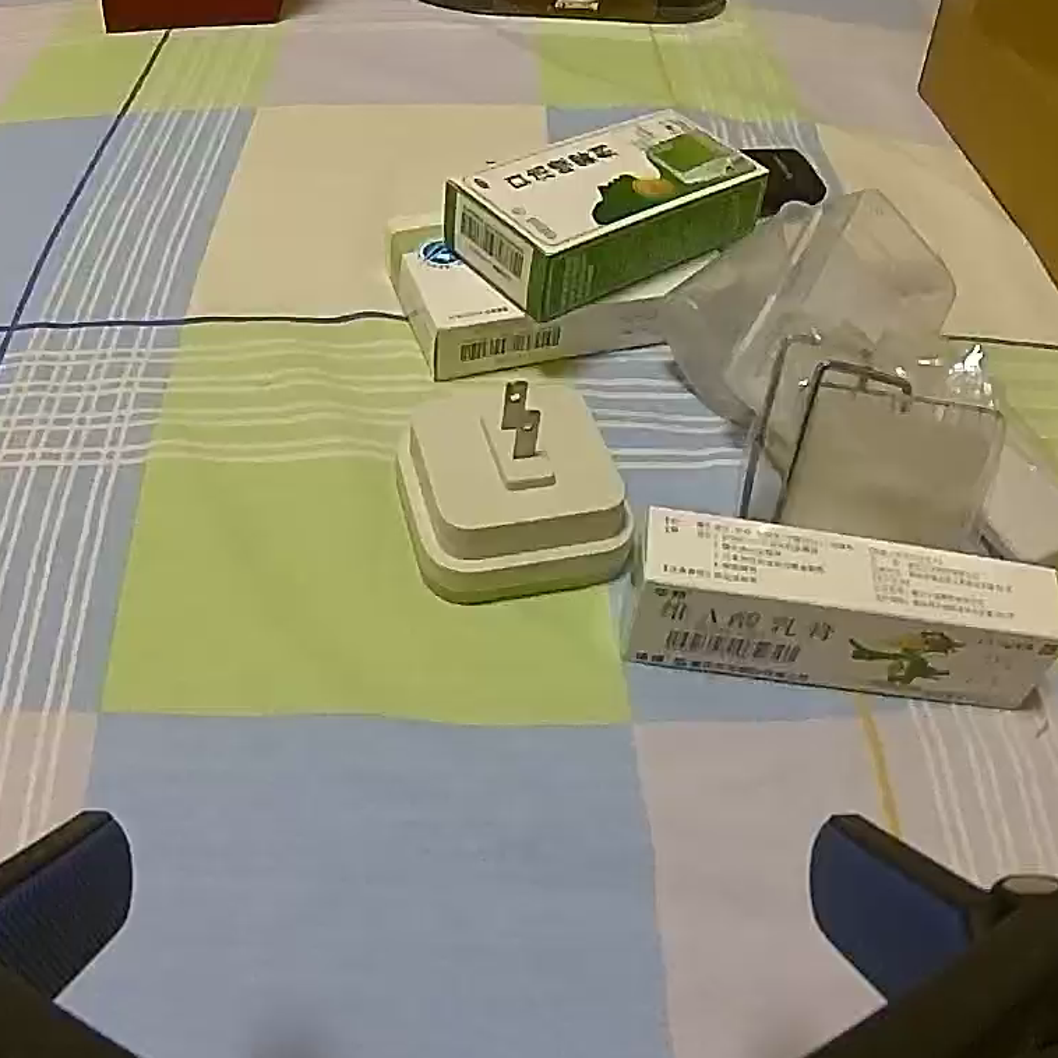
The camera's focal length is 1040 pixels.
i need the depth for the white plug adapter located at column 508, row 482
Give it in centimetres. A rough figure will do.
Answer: 29cm
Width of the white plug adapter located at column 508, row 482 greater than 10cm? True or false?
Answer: false
